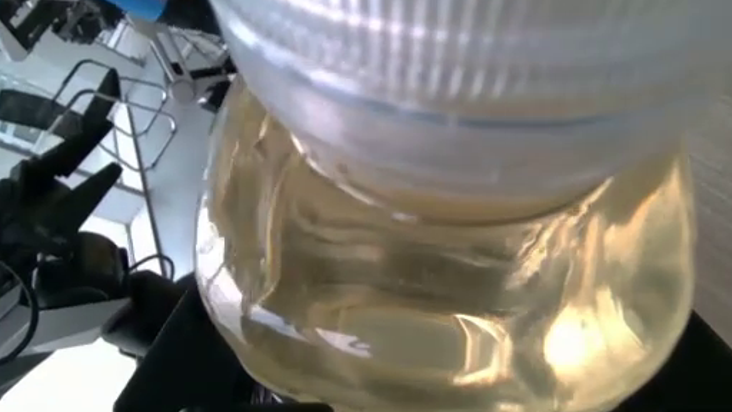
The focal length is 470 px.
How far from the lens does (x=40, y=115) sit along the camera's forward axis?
3.111 metres

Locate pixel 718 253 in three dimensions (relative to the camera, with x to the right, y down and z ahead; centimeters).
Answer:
(21.9, 3.0, 28.9)

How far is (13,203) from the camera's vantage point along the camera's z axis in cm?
40.3

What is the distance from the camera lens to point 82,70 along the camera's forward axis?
10.613 feet

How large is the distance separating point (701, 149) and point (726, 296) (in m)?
0.101

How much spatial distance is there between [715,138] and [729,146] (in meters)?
0.011

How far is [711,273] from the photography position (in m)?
0.288

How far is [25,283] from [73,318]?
54mm

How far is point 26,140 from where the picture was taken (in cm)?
324.1

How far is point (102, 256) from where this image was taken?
1.527 ft

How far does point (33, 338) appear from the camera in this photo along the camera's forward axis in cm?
43.0

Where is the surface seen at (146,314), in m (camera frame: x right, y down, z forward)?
(-0.226, 0.111, 0.482)

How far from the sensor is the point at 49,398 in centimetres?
166.8

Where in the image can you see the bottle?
(453,276)
